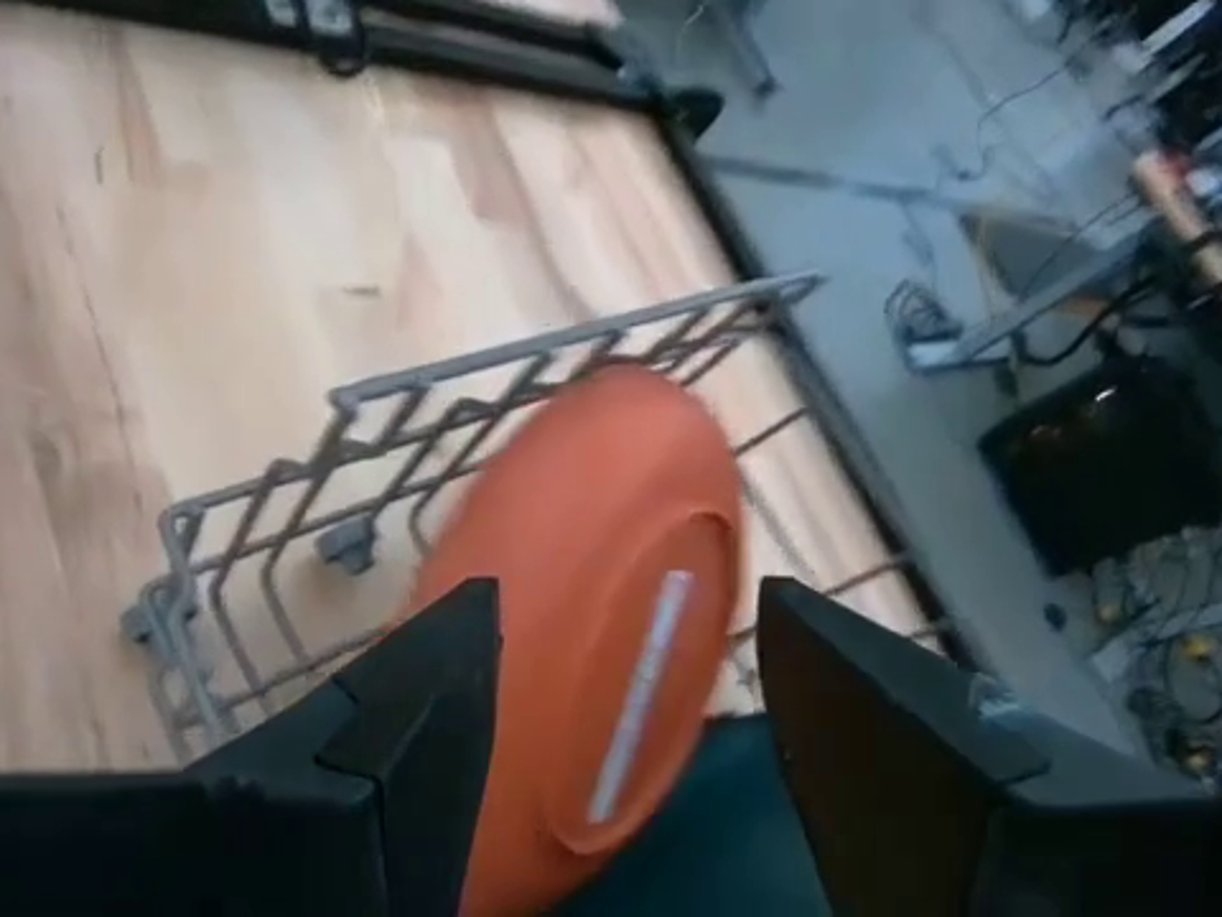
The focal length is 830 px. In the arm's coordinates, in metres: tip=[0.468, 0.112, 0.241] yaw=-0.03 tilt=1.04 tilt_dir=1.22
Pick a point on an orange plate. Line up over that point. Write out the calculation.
Orange plate: pixel (596, 520)
Where the gripper would land: (254, 860)
Error right in the picture ~ 0.049 m
Error up in the picture ~ 0.072 m
Picture right, in the arm's axes = (cos(yaw), sin(yaw)) = (cos(-0.03), sin(-0.03)) = (1.000, -0.030)
Picture up, in the arm's axes = (-sin(yaw), cos(yaw)) = (0.030, 1.000)
Move = error right * picture right + error up * picture up = 0.049 * (1.000, -0.030) + 0.072 * (0.030, 1.000) = (0.051, 0.071) m
Target = tip + move = (0.468, 0.112) + (0.051, 0.071) = (0.519, 0.183) m
Length of the move = sqrt(0.051**2 + 0.071**2) = 0.087 m
Lined up before the move (within 0.02 m)? 0.087 >= 0.02, so no
